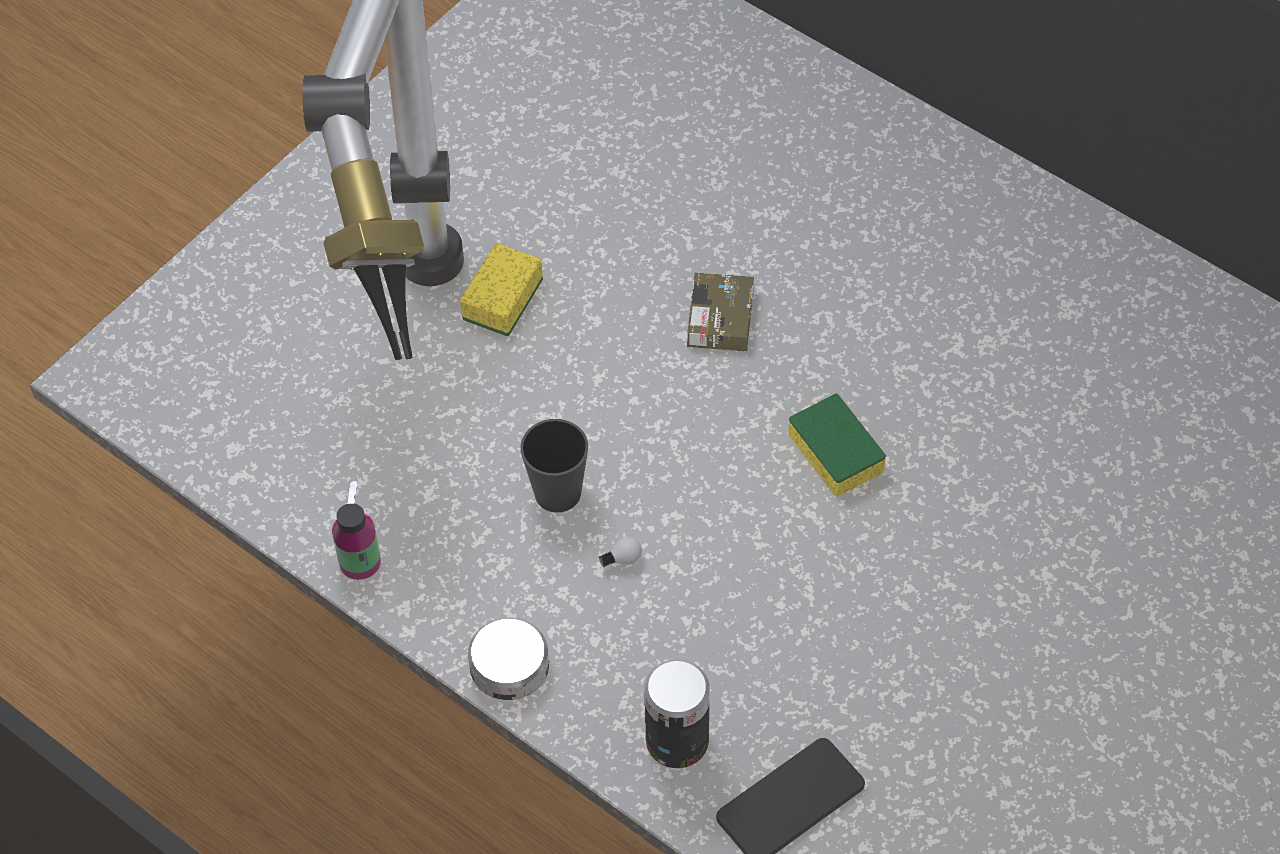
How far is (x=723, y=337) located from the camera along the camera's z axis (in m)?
2.92

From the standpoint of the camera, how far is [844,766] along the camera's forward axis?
2636 millimetres

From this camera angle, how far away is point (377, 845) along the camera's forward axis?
11.125 feet

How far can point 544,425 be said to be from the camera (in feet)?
9.13

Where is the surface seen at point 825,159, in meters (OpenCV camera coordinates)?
(0.226, -0.326, 3.102)

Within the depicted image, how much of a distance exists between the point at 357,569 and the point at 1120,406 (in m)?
0.88

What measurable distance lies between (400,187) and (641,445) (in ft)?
1.30

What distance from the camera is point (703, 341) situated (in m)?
2.94

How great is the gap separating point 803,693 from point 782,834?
0.553ft

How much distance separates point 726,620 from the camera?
2.74m

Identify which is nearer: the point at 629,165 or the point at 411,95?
the point at 411,95

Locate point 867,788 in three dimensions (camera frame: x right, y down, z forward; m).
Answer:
(0.235, 0.374, 2.630)

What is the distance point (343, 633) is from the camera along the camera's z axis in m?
3.57

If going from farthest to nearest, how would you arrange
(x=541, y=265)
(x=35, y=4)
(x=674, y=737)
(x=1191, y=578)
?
1. (x=35, y=4)
2. (x=541, y=265)
3. (x=1191, y=578)
4. (x=674, y=737)

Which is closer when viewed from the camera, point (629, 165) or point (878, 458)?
point (878, 458)

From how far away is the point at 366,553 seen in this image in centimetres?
274.2

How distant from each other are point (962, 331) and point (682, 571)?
459 mm
